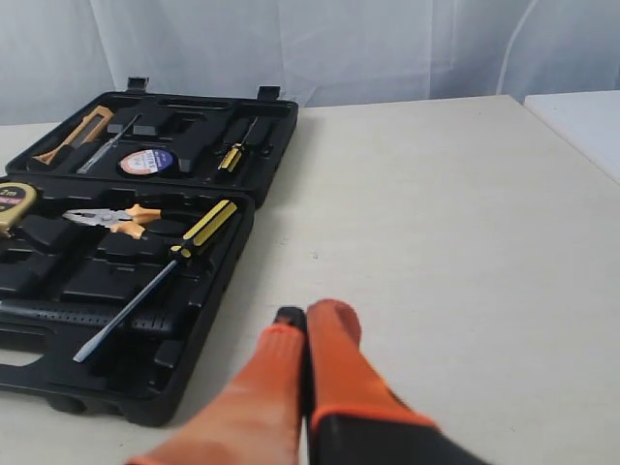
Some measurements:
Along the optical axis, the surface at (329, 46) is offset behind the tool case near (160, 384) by 17.4 inches.
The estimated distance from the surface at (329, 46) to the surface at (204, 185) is 14.6 inches.
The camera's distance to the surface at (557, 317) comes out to 14.2 inches.
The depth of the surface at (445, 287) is 15.3 inches.
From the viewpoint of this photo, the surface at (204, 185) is 18.5 inches away.
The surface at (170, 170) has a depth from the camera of 20.1 inches.
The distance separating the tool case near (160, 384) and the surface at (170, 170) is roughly 10.7 inches.
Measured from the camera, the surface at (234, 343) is 13.5 inches away.
